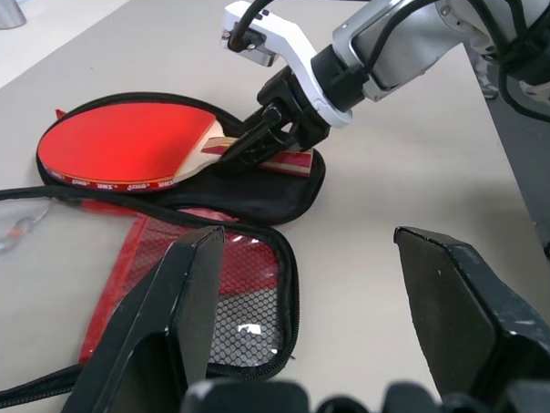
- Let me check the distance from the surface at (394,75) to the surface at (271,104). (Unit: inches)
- about 3.6 inches
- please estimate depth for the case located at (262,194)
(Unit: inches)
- about 12.1 inches
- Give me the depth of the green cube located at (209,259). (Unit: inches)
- not in this picture
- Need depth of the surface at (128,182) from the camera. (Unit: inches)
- about 11.6 inches
